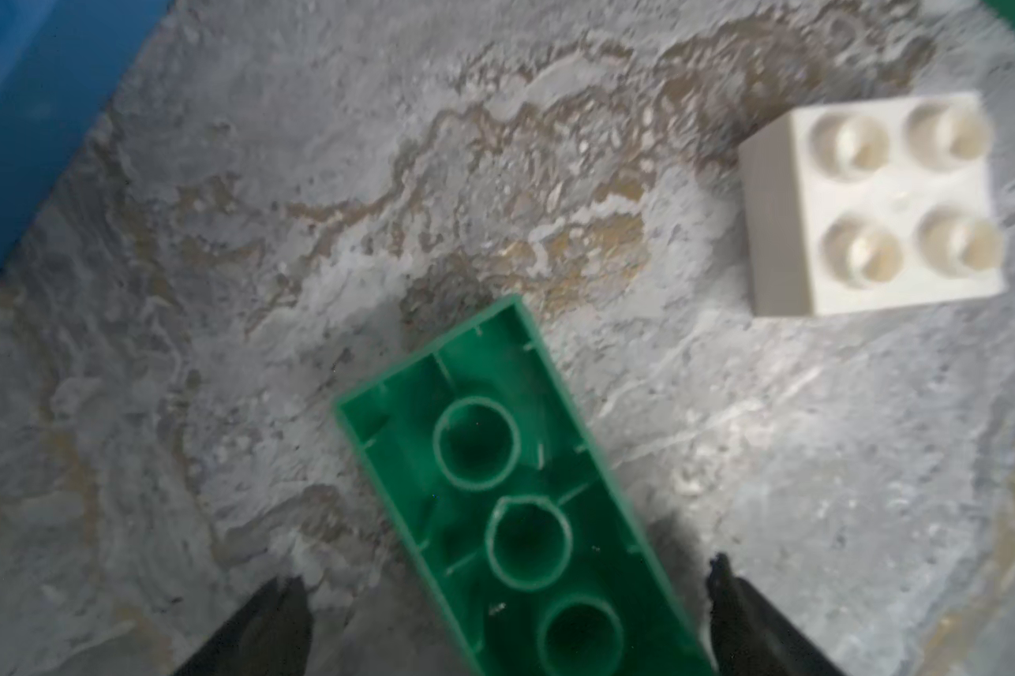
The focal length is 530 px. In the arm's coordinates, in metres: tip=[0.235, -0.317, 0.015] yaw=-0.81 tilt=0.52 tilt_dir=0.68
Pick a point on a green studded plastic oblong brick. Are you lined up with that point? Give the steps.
Green studded plastic oblong brick: pixel (538, 565)
Where the gripper would land: (509, 610)
Error right in the picture ~ 0.005 m
Error up in the picture ~ 0.011 m
Picture right, in the arm's axes = (cos(yaw), sin(yaw)) = (cos(-0.81), sin(-0.81)) = (0.689, -0.724)
Picture up, in the arm's axes = (-sin(yaw), cos(yaw)) = (0.724, 0.689)
Move = error right * picture right + error up * picture up = 0.005 * (0.689, -0.724) + 0.011 * (0.724, 0.689) = (0.011, 0.004) m
Target = tip + move = (0.235, -0.317) + (0.011, 0.004) = (0.246, -0.313) m
Length of the move = sqrt(0.011**2 + 0.004**2) = 0.012 m
Lined up (within 0.02 m)? 0.012 < 0.02, so yes
